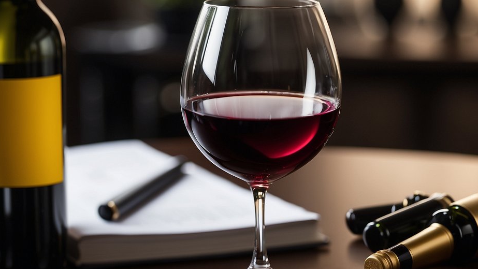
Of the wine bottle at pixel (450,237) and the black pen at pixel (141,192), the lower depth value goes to the wine bottle.
